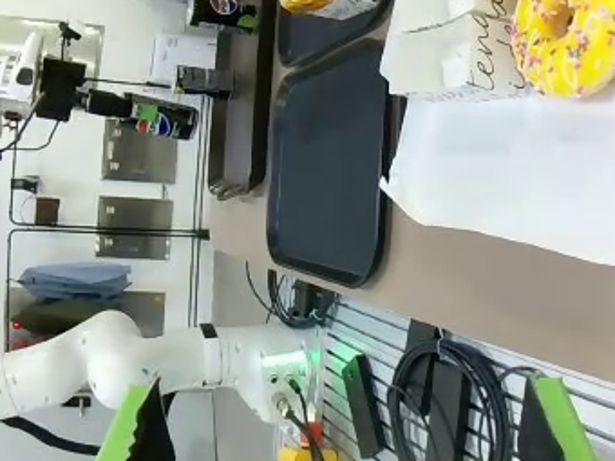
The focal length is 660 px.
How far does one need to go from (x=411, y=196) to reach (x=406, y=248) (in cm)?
11.2

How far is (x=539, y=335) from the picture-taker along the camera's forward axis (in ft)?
1.456

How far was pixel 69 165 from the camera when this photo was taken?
3.990 m

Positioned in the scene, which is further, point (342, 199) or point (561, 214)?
point (342, 199)

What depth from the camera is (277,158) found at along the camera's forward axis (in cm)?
93.8

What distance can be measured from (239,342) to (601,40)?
3.030 feet

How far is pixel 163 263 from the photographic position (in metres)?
4.247

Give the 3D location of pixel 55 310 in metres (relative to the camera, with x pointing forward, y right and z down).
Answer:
(4.075, -1.643, 0.524)

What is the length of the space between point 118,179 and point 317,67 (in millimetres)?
3515

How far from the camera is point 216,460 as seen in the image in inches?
154.68

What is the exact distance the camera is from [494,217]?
0.431 m

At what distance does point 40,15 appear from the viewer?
3839 millimetres

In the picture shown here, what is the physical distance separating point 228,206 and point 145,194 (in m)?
3.131

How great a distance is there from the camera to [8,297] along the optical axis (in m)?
3.963

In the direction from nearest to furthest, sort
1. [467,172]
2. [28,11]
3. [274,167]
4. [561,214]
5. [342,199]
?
1. [561,214]
2. [467,172]
3. [342,199]
4. [274,167]
5. [28,11]

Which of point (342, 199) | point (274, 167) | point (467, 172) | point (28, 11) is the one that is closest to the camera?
point (467, 172)

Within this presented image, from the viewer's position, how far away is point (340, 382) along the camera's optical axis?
41.29 inches

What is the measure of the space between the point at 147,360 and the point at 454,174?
2.563ft

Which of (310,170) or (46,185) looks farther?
(46,185)

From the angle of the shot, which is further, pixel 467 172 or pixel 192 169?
pixel 192 169

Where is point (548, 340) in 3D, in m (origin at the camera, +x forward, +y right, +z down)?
(0.435, 0.168, 0.077)

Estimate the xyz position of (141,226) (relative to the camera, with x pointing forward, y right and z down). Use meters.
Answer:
(4.174, -1.069, -0.020)

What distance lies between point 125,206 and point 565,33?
3.991 meters
